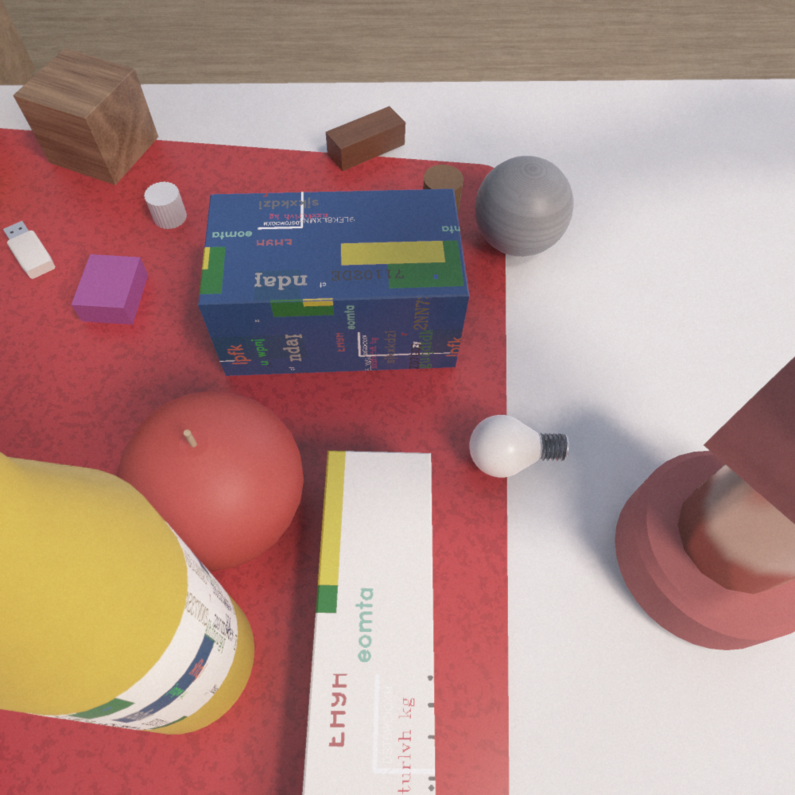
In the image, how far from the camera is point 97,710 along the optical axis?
0.569ft

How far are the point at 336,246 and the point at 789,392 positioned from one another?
20.5 cm

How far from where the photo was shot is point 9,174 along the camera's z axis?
42.5 centimetres

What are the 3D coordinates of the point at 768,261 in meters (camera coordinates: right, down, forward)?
(0.232, -0.085, 0.408)

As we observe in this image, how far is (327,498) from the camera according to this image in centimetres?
28.1

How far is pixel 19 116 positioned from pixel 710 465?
49.3cm

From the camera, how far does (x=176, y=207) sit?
0.40 metres

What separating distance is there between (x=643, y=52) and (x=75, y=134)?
2.14 m

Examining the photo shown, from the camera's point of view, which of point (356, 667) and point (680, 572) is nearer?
point (356, 667)

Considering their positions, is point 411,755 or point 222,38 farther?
point 222,38

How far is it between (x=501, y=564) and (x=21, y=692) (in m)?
0.21

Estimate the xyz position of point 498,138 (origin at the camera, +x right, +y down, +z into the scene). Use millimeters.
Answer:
(71, -182, 458)

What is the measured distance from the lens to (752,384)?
36.3 cm

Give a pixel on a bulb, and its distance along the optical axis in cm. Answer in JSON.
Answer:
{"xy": [513, 446], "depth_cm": 30.6}

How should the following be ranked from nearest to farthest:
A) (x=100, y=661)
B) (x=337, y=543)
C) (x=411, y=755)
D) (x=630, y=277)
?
(x=100, y=661)
(x=411, y=755)
(x=337, y=543)
(x=630, y=277)

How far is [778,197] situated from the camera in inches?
17.19

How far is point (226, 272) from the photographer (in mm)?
307

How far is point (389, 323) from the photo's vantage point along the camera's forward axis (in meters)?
0.32
